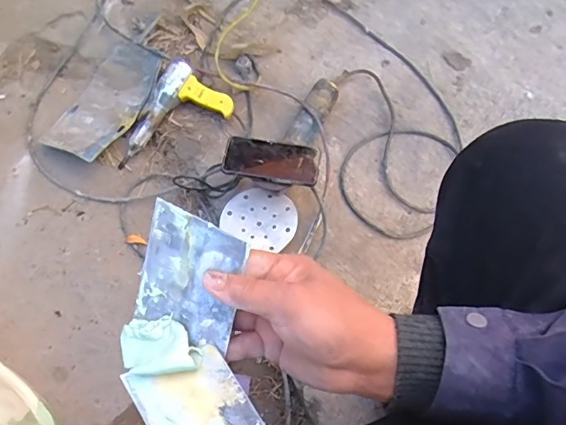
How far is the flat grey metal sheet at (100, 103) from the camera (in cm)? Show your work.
Endpoints: (151, 52), (68, 153)
True size ≈ 27.0 cm
Apparent size = √((151 − 68)² + (153 − 52)²) = 131 px
Focal length ≈ 470 px
Depth = focal length × true size / apparent size = 470 × 27.0 / 131 = 96.9 cm
